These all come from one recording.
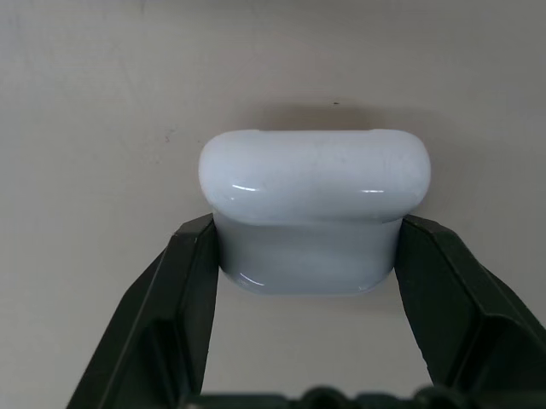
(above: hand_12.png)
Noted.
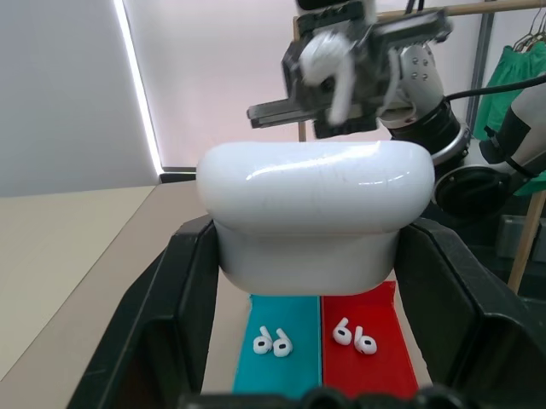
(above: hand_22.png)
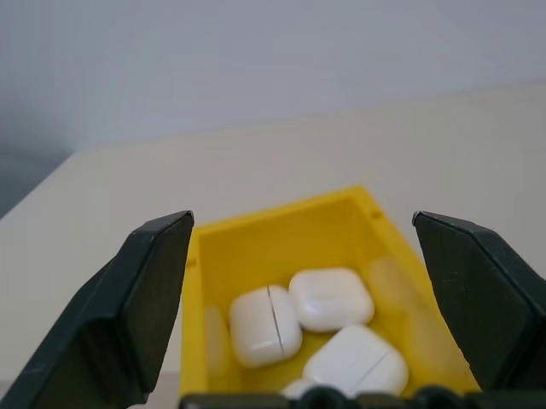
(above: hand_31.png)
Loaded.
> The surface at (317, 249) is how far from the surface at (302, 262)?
around 1.4 centimeters
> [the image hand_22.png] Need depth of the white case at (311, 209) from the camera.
around 7.5 centimeters
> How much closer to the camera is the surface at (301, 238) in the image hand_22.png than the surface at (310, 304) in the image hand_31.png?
10.5 centimeters
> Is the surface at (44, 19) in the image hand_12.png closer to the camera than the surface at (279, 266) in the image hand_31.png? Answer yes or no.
yes
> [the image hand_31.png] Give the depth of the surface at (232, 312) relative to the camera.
around 20.5 centimeters
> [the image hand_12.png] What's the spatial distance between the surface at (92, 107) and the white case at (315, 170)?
around 7.0 centimeters
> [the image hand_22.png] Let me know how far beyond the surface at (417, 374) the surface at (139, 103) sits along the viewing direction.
around 93.2 centimeters
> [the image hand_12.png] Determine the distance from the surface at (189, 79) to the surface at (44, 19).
around 4.1 centimeters
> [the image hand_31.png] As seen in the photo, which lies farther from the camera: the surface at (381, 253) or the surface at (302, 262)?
the surface at (302, 262)
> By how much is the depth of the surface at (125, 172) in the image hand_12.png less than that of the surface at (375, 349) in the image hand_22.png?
17.5 centimeters
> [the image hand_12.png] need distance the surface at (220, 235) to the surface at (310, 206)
around 2.8 centimeters
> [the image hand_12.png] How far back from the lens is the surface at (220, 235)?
around 9.0 centimeters
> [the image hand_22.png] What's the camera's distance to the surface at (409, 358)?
around 27.5 centimeters
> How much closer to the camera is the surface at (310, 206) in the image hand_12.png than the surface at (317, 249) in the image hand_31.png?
14.1 centimeters
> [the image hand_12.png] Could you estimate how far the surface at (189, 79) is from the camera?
around 9.3 centimeters
